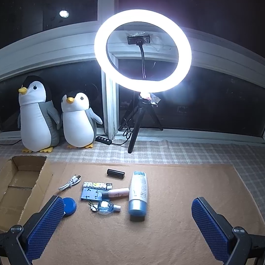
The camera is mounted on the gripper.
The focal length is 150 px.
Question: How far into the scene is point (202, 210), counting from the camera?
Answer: 3.4 in

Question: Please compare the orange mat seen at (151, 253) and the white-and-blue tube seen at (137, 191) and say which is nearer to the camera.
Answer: the orange mat

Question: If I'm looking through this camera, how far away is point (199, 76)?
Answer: 21.2 in

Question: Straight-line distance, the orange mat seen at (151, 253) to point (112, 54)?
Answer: 22.4 in

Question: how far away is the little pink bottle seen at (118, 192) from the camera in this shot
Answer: 14.1 in

